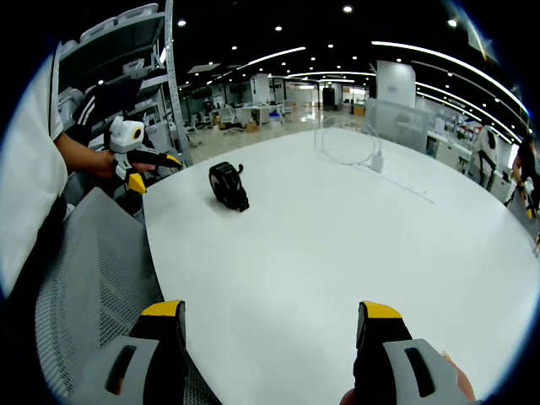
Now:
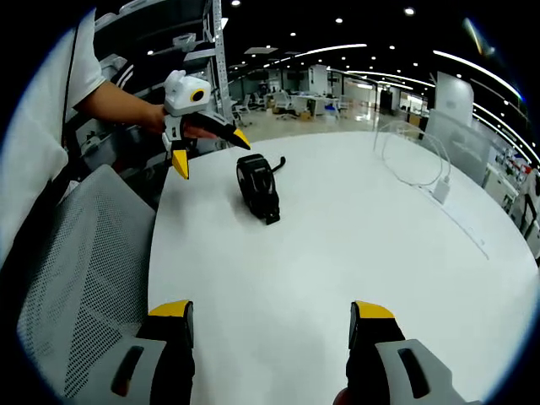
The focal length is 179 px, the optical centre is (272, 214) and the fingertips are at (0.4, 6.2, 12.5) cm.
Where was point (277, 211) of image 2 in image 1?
[246, 200]
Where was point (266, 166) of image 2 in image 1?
[232, 169]
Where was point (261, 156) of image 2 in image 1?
[227, 163]
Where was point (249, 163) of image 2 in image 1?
[219, 169]
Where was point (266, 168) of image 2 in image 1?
[233, 170]
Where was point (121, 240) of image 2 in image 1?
[122, 250]
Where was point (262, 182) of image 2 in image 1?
[232, 181]
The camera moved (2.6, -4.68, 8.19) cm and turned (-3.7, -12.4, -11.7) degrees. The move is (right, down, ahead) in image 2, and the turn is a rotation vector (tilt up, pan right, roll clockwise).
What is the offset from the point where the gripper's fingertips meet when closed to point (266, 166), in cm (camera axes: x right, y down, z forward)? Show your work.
Same point in image 1: (232, 169)
Lens distortion: too large to triangulate
Depth by eye ≈ 26.1 cm
Right of the camera ≈ -1.0 cm
Down from the camera ≈ -7.2 cm
Offset = (right, down, depth) - fingertips = (-1.0, -7.2, 26.1) - (0.4, 6.2, 12.5) = (-1.4, -13.4, 13.6) cm
Would closing now pinch that exact spot? no
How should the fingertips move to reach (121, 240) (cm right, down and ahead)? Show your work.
Same point in image 1: (122, 250)
Lens distortion: large, but it has little effect on this depth
Without the rotation = (122, 250) rotated by (3.7, 12.4, 11.7) degrees = (177, 211)
Parallax in x = 177 - 121 = 56 px
Pixels from centre = 177 - 272 = -95 px
Depth = (focal length * move right - pixels from centre * move ahead) / parallax = (179 * 2.6 - (-95) * 8.19) / 56 = (465.4 - (-778.05)) / 56 = 1243.45 / 56 = 22.2 cm
Right of the camera ≈ -25.8 cm
Down from the camera ≈ 4.3 cm
Offset = (right, down, depth) - fingertips = (-25.8, 4.3, 22.2) - (0.4, 6.2, 12.5) = (-26.2, -1.9, 9.7) cm
Would closing now pinch that exact spot? no
